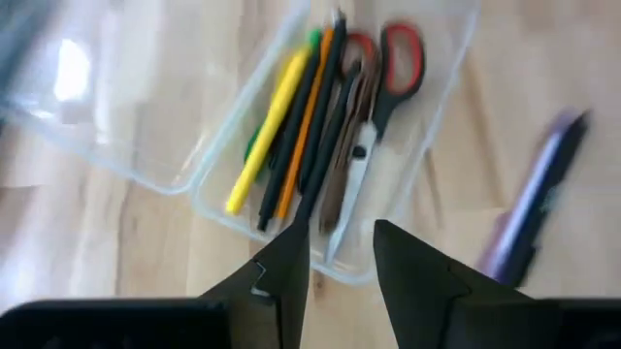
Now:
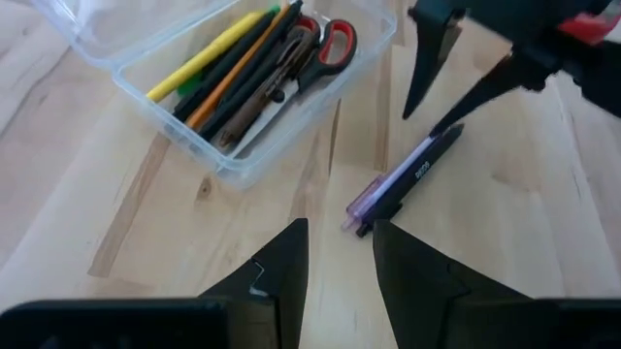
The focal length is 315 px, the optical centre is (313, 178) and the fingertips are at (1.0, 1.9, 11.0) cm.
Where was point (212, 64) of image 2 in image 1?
[278, 140]
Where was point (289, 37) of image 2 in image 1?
[347, 71]
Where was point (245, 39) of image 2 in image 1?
[301, 94]
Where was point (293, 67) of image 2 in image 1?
[364, 109]
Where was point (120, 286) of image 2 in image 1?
out of view
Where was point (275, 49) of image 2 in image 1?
[335, 92]
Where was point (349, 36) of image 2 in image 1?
[412, 36]
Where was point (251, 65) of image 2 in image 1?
[317, 122]
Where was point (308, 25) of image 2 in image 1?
[361, 43]
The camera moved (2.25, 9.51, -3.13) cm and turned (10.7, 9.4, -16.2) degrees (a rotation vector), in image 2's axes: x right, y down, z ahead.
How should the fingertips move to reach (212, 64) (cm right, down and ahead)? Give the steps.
Match in image 1: (278, 140)
Lens distortion: small
Corrected for the turn = (278, 140) rotated by (-10.7, -9.4, 16.2) degrees = (229, 182)
Disparity in y = 182 - 64 = 118 px
Pixels from centre = 182 - 178 = 4 px
Depth = (focal length * move down - pixels from centre * move ahead) / disparity = (315 * 9.51 - 4 * (-3.13)) / 118 = (2995.65 - (-12.52)) / 118 = 3008.17 / 118 = 25.5 cm
Right of the camera = (x - centre x) * depth / focal length = (212 - 313) * 25.5 / 315 = -8.2 cm
Down from the camera = (y - centre y) * depth / focal length = (64 - 178) * 25.5 / 315 = -9.2 cm
From the fingertips = (right, down, depth) - fingertips = (-8.2, -9.2, 25.5) - (1.0, 1.9, 11.0) = (-9.2, -11.1, 14.5) cm
Between the fingers? no
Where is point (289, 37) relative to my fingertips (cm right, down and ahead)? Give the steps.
Match in image 1: (347, 71)
Lens distortion: small
Corrected for the turn = (347, 71) rotated by (-10.7, -9.4, 16.2) degrees = (314, 139)
Disparity in y = 139 - 37 = 102 px
Pixels from centre = 139 - 178 = -39 px
Depth = (focal length * move down - pixels from centre * move ahead) / disparity = (315 * 9.51 - (-39) * (-3.13)) / 102 = (2995.65 - 122.07) / 102 = 2873.58 / 102 = 28.2 cm
Right of the camera = (x - centre x) * depth / focal length = (289 - 313) * 28.2 / 315 = -2.1 cm
Down from the camera = (y - centre y) * depth / focal length = (37 - 178) * 28.2 / 315 = -12.6 cm
From the fingertips = (right, down, depth) - fingertips = (-2.1, -12.6, 28.2) - (1.0, 1.9, 11.0) = (-3.1, -14.5, 17.2) cm
Between the fingers? no
